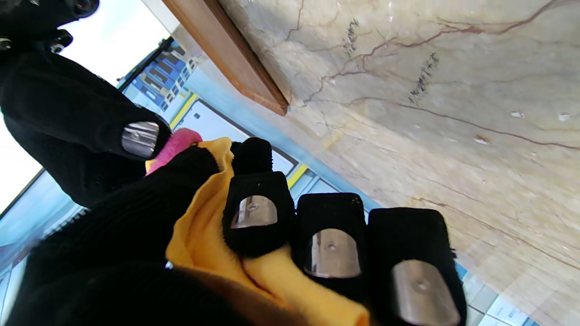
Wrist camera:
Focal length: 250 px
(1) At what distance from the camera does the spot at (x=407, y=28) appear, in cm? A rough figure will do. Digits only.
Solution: 13
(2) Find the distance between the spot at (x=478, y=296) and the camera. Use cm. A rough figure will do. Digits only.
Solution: 34
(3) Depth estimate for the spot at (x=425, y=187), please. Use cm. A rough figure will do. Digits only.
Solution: 25
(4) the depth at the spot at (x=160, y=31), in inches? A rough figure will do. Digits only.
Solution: 38
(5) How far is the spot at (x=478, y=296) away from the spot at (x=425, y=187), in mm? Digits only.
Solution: 224
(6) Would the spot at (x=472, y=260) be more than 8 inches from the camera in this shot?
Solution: yep
